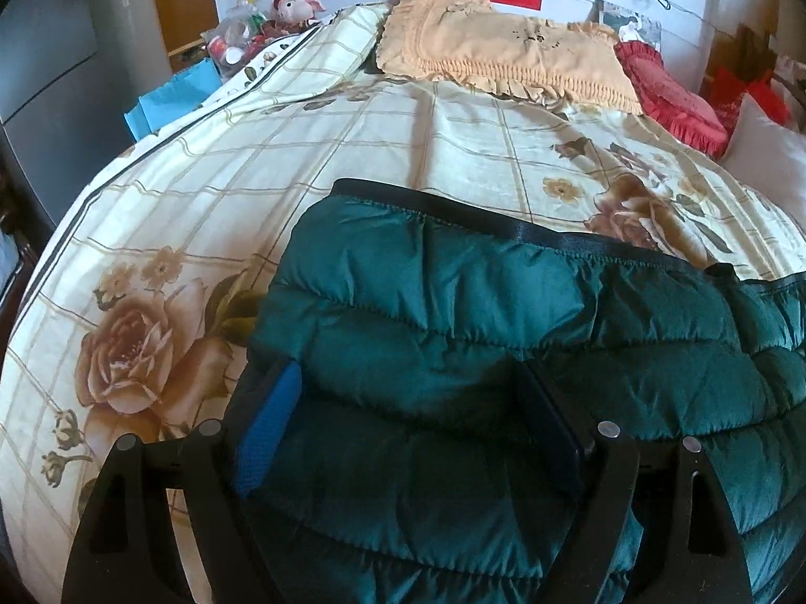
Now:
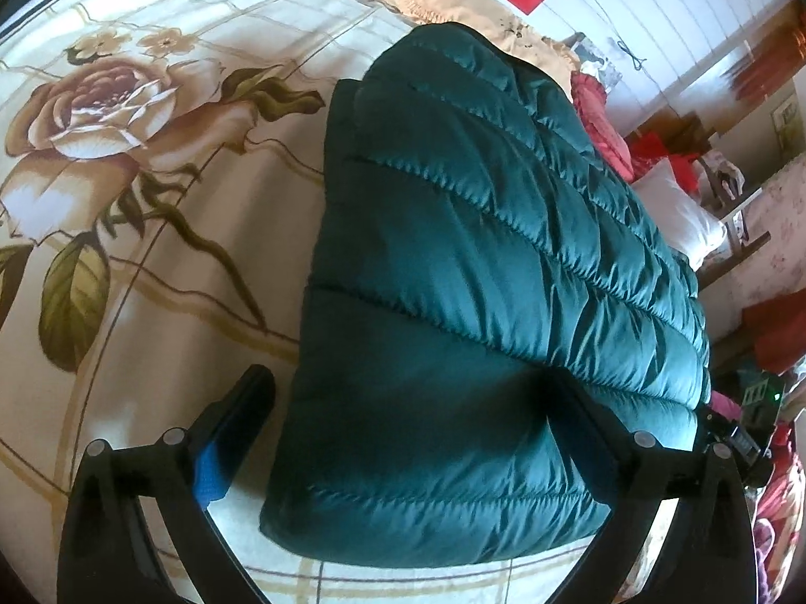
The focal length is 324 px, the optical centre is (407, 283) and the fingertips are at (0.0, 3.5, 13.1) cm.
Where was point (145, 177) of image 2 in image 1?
[165, 430]
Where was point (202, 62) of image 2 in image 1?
[189, 286]
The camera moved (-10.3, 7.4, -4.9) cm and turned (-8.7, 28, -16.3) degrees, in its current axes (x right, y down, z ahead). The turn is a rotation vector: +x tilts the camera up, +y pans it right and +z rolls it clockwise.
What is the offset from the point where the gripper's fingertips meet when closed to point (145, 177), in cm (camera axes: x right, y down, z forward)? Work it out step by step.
Same point in image 1: (165, 430)
Lens distortion: too large to triangulate
Estimated depth: about 11.1 cm
Right of the camera: about -12.5 cm
Down from the camera: about -5.1 cm
Offset = (right, down, depth) - fingertips = (-12.5, -5.1, 11.1) - (0.0, 3.5, 13.1) = (-12.5, -8.6, -2.0) cm
Between the fingers? no
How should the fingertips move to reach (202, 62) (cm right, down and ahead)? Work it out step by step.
Same point in image 1: (189, 286)
Lens distortion: significant, but it mostly cancels in the depth
Corrected for the turn = (189, 286) rotated by (8.7, -28, 16.3) degrees = (-190, 71)
Parallax in x = -190 - 202 = -392 px
Pixels from centre = -190 - 407 = -597 px
Depth = (focal length * move right - pixels from centre * move ahead) / parallax = (324 * (-10.3) - (-597) * (-4.9)) / (-392) = (-3337.2 - 2925.3) / (-392) = -6262.5 / (-392) = 16.0 cm
Right of the camera: about -15.1 cm
Down from the camera: about -16.3 cm
Offset = (right, down, depth) - fingertips = (-15.1, -16.3, 16.0) - (0.0, 3.5, 13.1) = (-15.1, -19.8, 2.9) cm
Between the fingers? no
